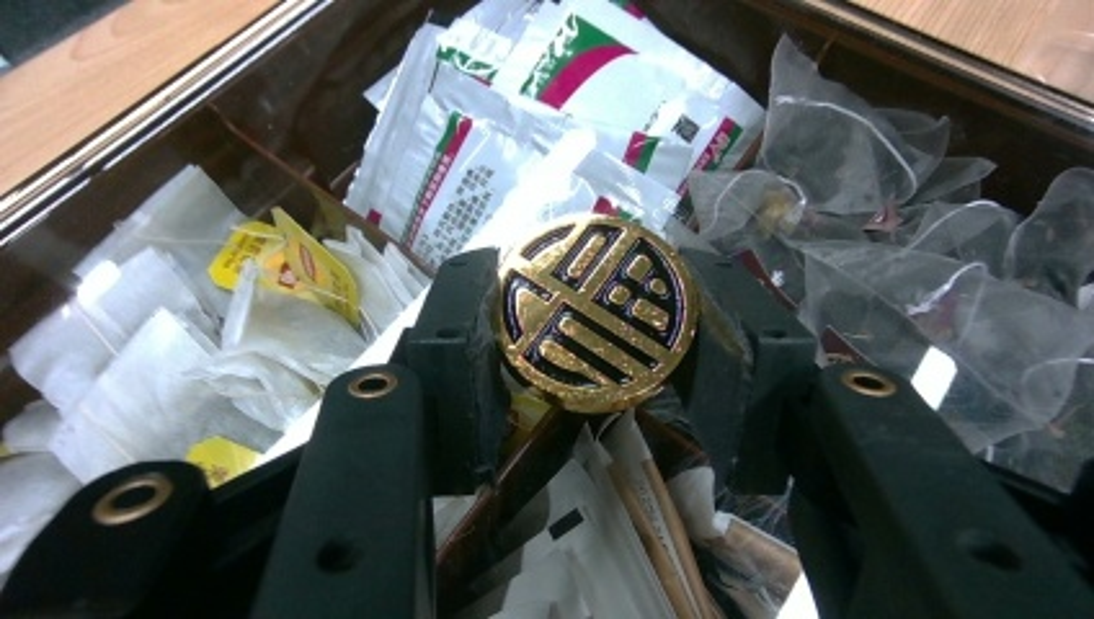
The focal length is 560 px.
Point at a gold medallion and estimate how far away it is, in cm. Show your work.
Position in the image: (597, 308)
Endpoints: (499, 314), (695, 314)
Span in the image = 695 − 499 = 196 px
Physical span ≈ 3.2 cm
Depth = focal length × physical span ÷ span in the image = 560 × 3.2 ÷ 196 = 9.1 cm
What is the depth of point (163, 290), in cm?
13.7
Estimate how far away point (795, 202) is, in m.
0.139
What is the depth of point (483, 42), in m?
0.176
